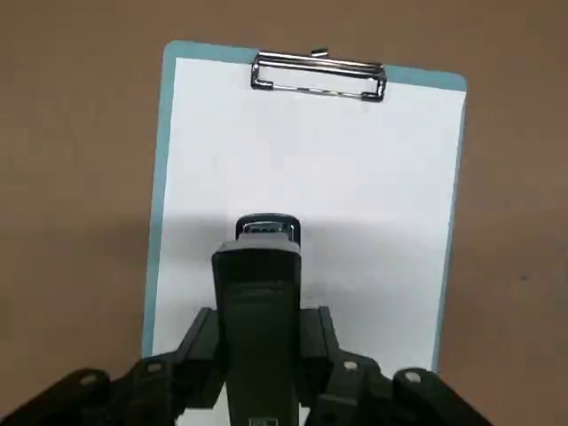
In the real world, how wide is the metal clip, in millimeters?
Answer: 32 millimeters.
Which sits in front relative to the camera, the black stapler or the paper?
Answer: The black stapler.
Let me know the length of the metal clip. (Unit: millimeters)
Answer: 96 millimeters.
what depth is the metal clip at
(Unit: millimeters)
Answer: 244 millimeters.
